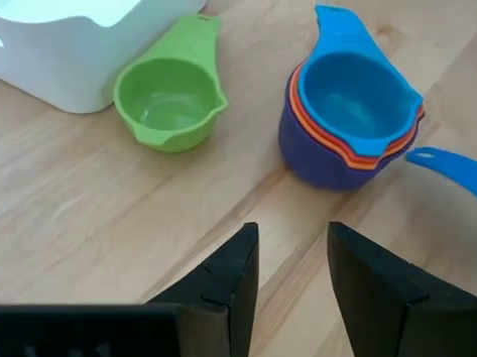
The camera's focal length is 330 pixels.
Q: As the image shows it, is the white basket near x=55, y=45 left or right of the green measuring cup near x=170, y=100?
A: left
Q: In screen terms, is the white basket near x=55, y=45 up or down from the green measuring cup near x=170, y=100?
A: up
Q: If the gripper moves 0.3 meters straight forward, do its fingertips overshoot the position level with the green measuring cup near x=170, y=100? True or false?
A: true
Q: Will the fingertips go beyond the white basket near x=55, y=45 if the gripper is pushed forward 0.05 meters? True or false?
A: false
